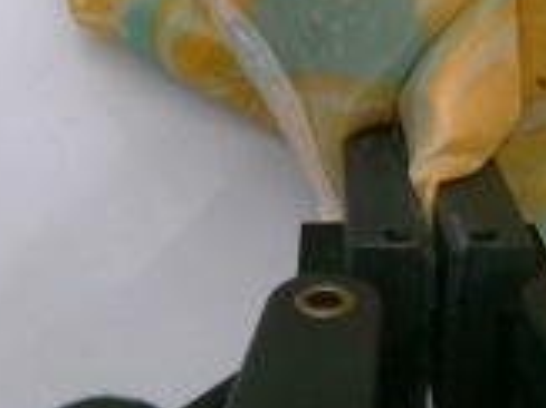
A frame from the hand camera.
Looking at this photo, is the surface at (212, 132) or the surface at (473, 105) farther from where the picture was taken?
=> The surface at (212, 132).
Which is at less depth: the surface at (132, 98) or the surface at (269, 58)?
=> The surface at (269, 58).
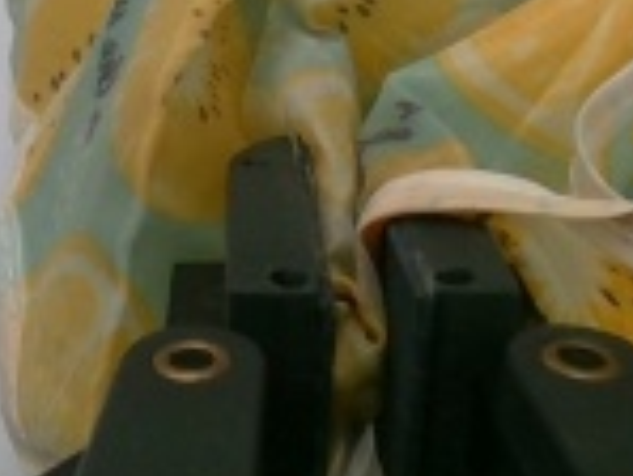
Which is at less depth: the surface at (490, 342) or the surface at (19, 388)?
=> The surface at (490, 342).
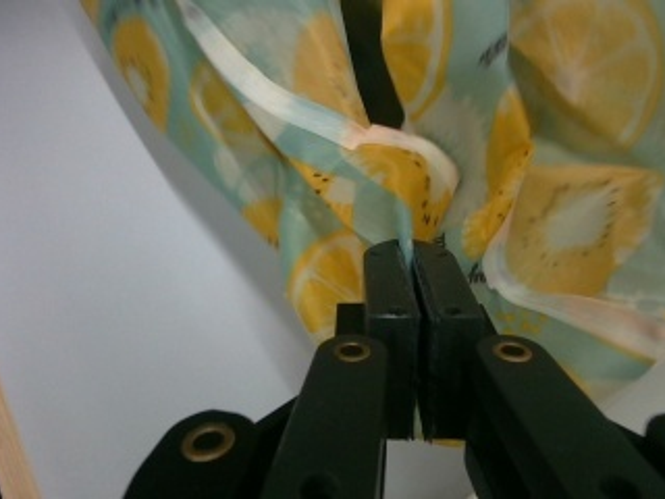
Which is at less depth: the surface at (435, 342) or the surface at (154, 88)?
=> The surface at (435, 342).
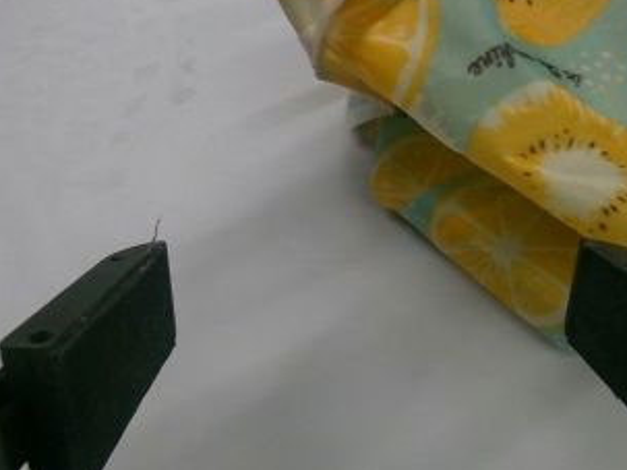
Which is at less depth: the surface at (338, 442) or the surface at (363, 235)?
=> The surface at (338, 442).
